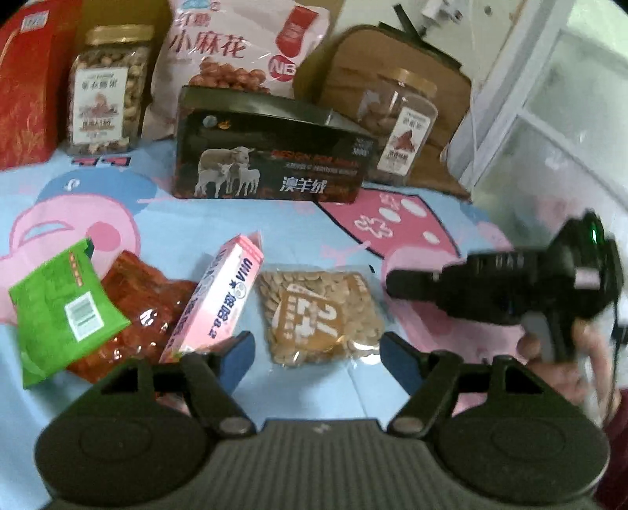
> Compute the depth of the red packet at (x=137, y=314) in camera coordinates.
Roughly 5.1 in
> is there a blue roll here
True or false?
False
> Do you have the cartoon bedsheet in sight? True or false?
True
